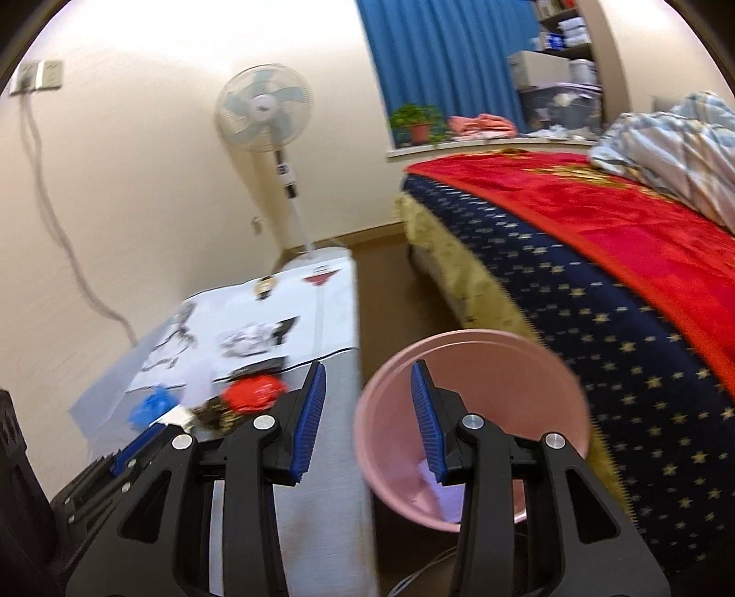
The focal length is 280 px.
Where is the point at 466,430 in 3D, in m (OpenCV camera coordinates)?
(0.029, 0.038, 0.073)

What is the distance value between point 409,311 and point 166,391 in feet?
2.825

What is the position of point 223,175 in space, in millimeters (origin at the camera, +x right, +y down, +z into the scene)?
(-613, -538, 1008)

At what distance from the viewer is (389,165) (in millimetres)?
1471

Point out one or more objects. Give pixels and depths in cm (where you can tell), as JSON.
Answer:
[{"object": "white scrap", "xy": [441, 492]}, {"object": "bin", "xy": [473, 368], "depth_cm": 36.2}]

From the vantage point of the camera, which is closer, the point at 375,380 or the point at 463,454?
the point at 463,454

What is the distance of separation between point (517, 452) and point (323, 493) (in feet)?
0.684

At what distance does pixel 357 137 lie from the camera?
4.491 feet

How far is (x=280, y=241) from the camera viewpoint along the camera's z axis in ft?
5.351

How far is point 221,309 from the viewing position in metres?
0.571

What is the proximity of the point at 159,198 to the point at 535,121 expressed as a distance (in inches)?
100.72

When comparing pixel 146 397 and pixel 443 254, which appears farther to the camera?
pixel 443 254

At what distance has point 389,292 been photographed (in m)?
1.188

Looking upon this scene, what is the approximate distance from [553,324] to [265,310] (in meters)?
0.484

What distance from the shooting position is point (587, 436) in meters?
0.183

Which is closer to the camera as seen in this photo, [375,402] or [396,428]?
[375,402]

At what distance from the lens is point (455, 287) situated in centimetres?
59.8

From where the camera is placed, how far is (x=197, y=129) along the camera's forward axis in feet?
2.622
